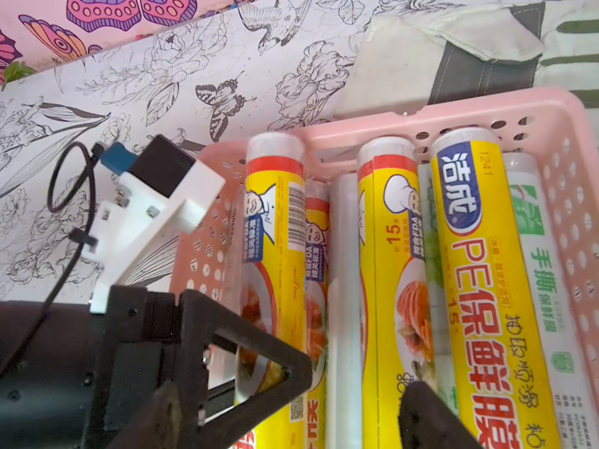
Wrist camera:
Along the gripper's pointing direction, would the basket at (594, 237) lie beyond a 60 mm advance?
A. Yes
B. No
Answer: A.
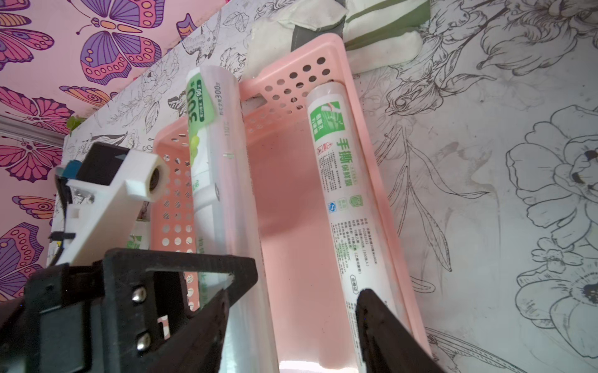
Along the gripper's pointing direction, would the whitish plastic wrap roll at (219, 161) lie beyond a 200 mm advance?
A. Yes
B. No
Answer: B.
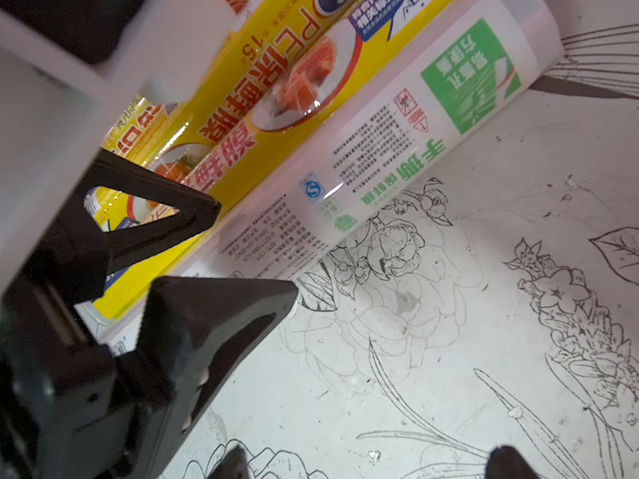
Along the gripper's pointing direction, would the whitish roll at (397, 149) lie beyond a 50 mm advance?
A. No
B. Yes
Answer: B.
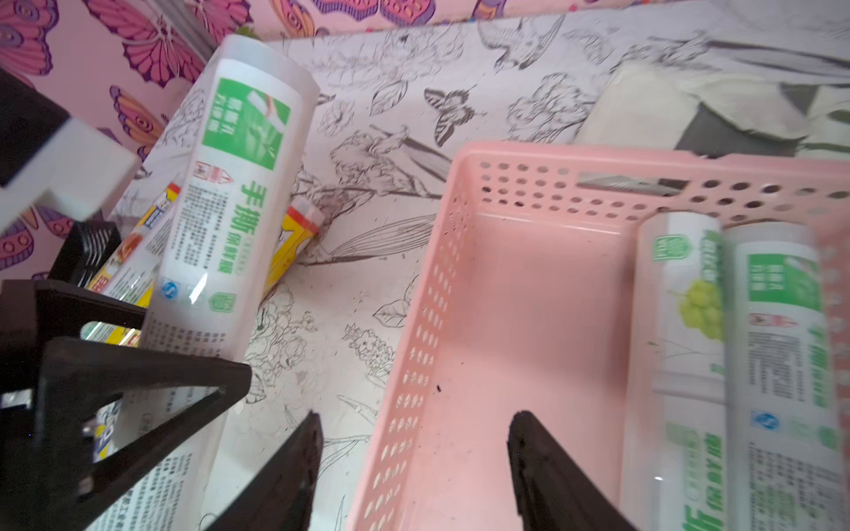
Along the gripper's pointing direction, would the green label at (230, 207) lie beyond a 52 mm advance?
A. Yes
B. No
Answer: A.
